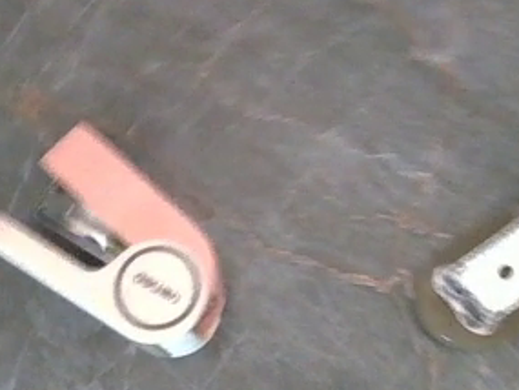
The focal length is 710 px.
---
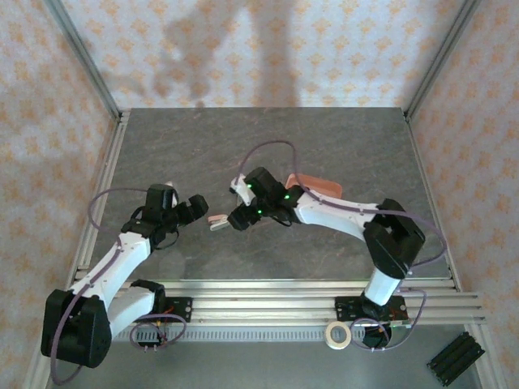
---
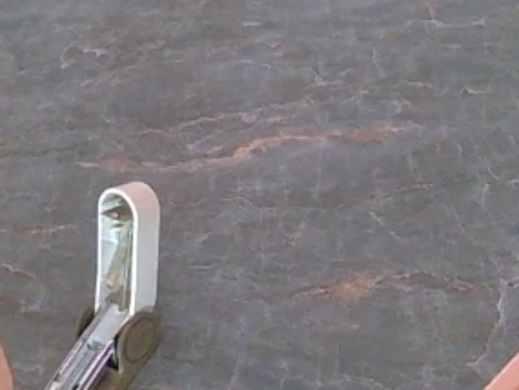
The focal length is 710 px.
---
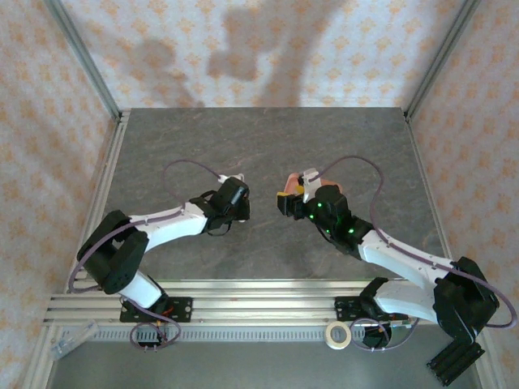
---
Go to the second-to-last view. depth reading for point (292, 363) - 29.7 cm.
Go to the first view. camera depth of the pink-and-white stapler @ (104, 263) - 18.9 cm.
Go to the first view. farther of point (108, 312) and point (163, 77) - Point (163, 77).
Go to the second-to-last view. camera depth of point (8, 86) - 49.3 cm.
